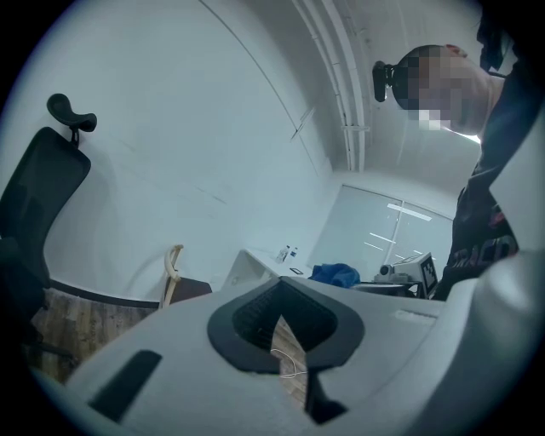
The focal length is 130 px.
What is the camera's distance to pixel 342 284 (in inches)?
5.13

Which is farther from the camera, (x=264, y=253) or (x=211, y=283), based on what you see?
(x=264, y=253)

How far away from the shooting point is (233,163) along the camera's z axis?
0.911 m

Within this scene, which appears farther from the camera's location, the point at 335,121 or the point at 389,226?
the point at 335,121

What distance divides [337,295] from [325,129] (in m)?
2.290

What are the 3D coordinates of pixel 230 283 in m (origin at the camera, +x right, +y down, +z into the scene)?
(-0.486, 0.728, 1.267)

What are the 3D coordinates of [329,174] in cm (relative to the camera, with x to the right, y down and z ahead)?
(100.4, -77.1, 222.6)

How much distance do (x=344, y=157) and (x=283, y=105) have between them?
70.00 inches

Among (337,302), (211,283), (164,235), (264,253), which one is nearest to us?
(337,302)

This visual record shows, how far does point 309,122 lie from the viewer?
138.0 cm

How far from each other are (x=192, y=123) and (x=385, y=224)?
8.149ft

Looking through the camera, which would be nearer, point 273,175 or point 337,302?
point 337,302

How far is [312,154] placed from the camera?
1.647m

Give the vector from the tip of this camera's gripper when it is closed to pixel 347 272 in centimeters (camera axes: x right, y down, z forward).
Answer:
(8.7, 2.0, 3.8)

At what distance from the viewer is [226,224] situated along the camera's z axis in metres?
1.036

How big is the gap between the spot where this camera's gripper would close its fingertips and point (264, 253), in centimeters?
137.6

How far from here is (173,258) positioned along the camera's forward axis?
0.739 metres

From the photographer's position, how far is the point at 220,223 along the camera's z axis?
38.77 inches

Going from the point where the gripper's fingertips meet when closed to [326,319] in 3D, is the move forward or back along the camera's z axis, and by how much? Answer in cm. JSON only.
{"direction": "back", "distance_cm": 5.0}

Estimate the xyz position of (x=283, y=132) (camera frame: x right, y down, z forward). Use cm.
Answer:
(8.1, -83.8, 114.7)

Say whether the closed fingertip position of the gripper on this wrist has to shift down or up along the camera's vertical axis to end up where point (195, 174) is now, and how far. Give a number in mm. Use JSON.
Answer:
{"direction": "up", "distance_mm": 328}

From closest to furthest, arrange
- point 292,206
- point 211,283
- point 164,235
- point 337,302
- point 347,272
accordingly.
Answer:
1. point 337,302
2. point 347,272
3. point 164,235
4. point 211,283
5. point 292,206

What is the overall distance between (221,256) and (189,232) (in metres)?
0.398

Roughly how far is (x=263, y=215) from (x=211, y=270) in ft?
2.386

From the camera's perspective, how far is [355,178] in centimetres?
204.3

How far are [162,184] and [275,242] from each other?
1.335 m

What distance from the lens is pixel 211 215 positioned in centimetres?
91.0
